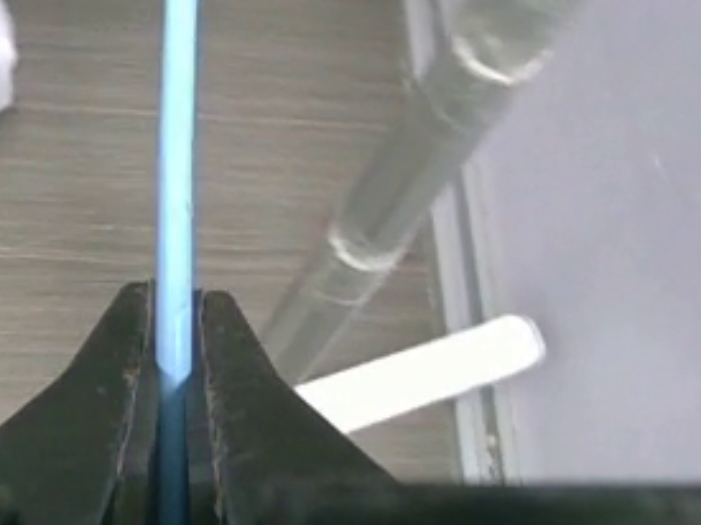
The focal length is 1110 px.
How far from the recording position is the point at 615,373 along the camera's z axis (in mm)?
581

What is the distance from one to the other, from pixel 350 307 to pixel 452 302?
0.713ft

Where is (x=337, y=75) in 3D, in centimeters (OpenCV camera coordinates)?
(-0.9, -11.4, 66.5)

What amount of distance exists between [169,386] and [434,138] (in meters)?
0.249

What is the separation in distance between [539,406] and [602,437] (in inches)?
2.36

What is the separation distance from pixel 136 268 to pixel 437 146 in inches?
10.81

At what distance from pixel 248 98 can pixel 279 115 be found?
0.021 meters

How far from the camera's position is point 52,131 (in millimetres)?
591

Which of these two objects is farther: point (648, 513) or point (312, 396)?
point (312, 396)

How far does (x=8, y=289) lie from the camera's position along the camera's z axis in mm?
554

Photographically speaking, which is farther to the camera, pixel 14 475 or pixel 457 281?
pixel 457 281

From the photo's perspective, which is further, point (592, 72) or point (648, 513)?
point (592, 72)

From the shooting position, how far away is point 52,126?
23.33 inches

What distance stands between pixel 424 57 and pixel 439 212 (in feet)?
0.343

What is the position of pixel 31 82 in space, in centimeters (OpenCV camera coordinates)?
(-17.9, -10.1, 59.7)

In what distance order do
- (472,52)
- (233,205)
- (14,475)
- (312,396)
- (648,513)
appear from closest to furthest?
1. (648,513)
2. (14,475)
3. (472,52)
4. (312,396)
5. (233,205)

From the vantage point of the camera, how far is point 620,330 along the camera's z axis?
1.898ft

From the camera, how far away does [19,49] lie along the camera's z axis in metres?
0.601

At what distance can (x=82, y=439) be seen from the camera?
8.9 centimetres

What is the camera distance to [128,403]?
0.324ft

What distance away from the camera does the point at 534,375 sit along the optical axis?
0.647 meters

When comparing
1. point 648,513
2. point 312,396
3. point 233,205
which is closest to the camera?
point 648,513

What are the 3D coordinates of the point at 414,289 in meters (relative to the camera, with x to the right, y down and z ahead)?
(0.033, 0.014, 0.635)
